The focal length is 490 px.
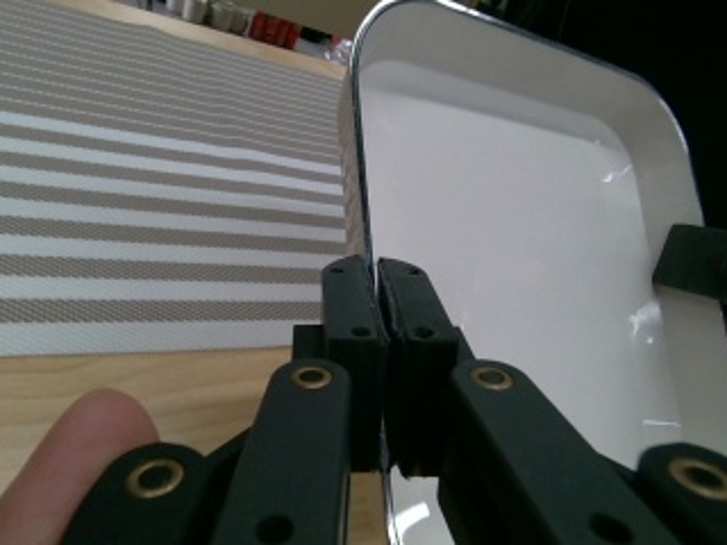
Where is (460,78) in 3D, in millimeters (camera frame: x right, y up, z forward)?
(37, 75, 191)

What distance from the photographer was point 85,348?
6.73 inches

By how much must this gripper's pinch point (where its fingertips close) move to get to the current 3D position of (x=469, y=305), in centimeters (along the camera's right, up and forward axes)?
(3.2, -0.4, 5.0)

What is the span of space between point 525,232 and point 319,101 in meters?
0.279

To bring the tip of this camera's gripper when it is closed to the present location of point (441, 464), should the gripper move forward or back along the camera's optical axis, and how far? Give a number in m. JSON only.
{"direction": "back", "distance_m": 0.030}

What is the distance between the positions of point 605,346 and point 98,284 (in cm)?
19.5

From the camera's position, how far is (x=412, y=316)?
3.28 inches

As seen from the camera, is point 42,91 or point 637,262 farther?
point 42,91

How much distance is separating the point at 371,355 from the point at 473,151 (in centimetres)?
12.9

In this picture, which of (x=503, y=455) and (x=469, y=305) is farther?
(x=469, y=305)

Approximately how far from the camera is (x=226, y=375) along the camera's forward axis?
0.191 metres

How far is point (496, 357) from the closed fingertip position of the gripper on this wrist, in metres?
0.063

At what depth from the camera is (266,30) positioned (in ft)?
6.992

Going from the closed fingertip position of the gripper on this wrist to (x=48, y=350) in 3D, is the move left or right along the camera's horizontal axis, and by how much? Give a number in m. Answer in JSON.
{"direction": "left", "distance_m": 0.112}

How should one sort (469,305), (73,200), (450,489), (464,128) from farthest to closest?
(73,200) > (464,128) > (469,305) > (450,489)

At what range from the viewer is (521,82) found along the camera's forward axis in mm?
198

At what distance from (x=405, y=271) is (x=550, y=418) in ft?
0.142

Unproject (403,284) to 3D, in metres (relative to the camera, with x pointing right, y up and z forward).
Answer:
(0.007, -0.002, 0.094)

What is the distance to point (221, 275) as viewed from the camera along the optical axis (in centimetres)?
22.6

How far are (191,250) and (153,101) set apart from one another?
132 millimetres

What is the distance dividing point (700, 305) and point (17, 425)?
0.789ft

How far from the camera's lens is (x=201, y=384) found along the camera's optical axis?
0.183 m

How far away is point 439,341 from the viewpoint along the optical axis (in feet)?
0.255

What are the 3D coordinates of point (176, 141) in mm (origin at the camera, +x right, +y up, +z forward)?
(-111, 77, 282)

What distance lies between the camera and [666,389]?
0.188 meters

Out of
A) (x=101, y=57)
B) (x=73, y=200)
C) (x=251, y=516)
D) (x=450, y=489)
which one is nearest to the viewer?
(x=251, y=516)

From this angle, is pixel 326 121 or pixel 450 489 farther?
pixel 326 121
